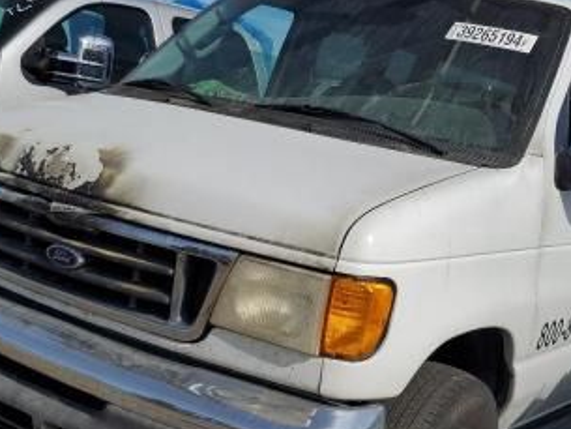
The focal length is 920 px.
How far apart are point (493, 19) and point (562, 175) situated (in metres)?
0.69

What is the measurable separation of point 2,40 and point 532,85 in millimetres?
3229

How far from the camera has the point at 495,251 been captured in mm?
2860

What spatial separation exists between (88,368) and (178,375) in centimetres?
27

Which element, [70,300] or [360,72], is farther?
[360,72]

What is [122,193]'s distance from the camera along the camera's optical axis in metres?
2.64

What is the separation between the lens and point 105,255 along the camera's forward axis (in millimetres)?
2672

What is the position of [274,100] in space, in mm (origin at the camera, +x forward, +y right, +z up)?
(3378, -39, 416)

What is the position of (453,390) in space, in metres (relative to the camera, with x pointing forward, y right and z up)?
(2.79, 0.51, -0.54)

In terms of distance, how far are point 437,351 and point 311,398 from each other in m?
0.69

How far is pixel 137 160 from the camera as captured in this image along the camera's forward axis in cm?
273

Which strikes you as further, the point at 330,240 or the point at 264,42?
the point at 264,42

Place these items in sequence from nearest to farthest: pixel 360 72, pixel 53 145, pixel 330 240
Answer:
pixel 330 240
pixel 53 145
pixel 360 72

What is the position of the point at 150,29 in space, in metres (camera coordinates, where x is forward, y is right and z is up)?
(6.13, -0.88, 1.22)

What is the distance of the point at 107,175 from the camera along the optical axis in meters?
2.71

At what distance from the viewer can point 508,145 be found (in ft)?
10.00

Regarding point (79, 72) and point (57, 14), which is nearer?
point (79, 72)

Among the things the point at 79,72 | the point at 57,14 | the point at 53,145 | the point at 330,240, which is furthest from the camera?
the point at 57,14

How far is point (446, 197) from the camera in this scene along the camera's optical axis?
8.66ft

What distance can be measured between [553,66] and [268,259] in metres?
1.43

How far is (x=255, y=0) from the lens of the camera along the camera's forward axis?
405 centimetres

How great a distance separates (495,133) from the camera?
3095 millimetres

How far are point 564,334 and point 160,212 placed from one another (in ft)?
5.65
